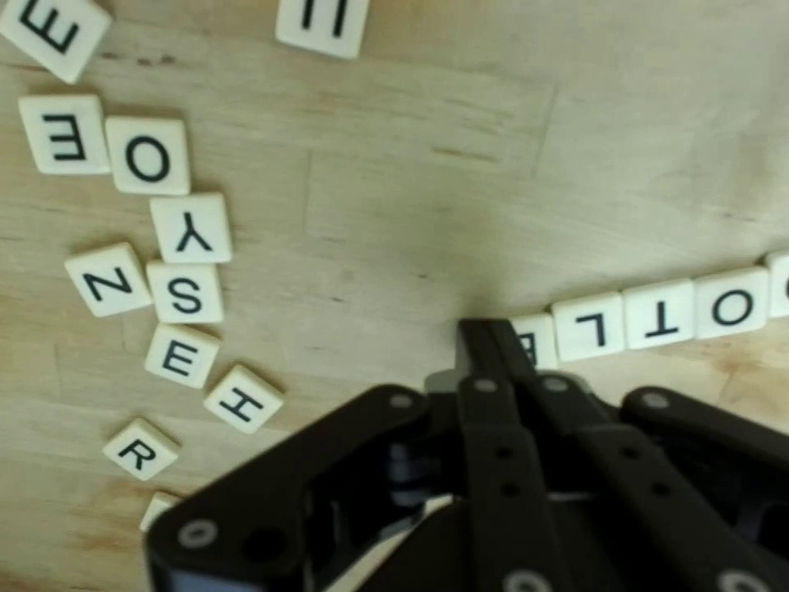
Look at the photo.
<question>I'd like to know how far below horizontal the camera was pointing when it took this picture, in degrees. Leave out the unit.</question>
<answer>61</answer>
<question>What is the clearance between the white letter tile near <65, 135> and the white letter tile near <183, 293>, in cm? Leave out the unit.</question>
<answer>2.6</answer>
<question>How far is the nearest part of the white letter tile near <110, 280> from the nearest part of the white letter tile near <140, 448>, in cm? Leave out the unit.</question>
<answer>4.1</answer>
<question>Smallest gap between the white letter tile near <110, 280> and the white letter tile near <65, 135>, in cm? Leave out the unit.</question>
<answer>2.0</answer>
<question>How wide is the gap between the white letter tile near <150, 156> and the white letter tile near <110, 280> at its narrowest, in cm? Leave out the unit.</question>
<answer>1.6</answer>
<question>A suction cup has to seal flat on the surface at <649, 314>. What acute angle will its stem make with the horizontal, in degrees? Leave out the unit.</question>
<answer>89</answer>
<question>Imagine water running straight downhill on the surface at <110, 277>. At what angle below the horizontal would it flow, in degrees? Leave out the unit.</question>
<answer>1</answer>
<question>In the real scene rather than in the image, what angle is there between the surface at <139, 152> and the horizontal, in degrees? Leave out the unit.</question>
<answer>1</answer>
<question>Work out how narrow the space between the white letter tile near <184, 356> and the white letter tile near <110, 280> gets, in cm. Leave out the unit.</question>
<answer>0.8</answer>
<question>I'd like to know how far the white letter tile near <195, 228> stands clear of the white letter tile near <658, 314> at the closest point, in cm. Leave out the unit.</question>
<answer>10.5</answer>
